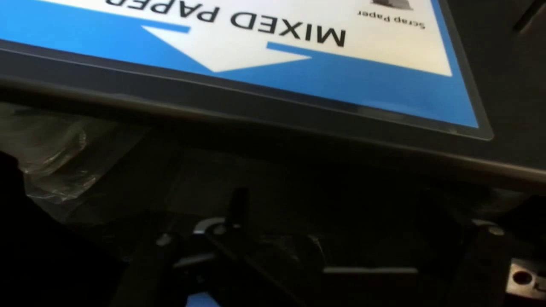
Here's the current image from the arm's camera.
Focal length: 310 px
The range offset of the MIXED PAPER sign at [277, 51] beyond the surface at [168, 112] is 3 cm.
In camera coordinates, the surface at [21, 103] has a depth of 16 cm.
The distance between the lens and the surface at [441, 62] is 20 cm.
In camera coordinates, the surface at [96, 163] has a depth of 31 cm.
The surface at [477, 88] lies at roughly 19 cm from the camera.
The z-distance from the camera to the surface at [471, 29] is 22 cm.
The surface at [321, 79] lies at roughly 18 cm from the camera.
